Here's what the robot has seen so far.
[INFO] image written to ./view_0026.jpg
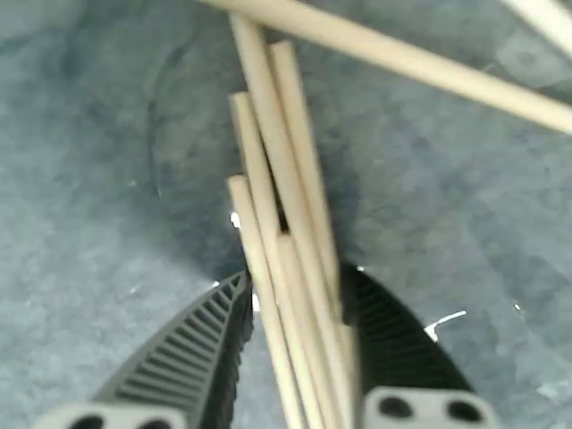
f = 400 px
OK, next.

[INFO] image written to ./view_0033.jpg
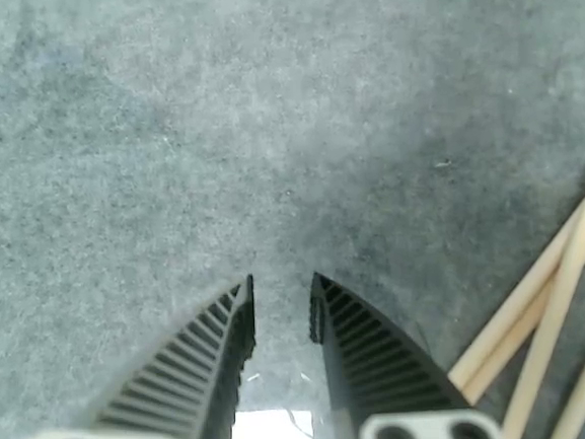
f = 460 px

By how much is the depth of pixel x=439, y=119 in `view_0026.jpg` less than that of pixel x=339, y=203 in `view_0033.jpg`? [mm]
66 millimeters.
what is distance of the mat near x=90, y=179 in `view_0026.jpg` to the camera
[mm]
Around 98 millimeters.
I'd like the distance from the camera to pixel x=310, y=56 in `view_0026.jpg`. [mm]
Around 88 millimeters.
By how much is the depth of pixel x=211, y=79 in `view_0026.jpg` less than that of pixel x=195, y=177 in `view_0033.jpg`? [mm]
84 millimeters.
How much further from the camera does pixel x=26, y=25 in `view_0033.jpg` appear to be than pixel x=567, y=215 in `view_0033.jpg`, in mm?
Around 39 millimeters.
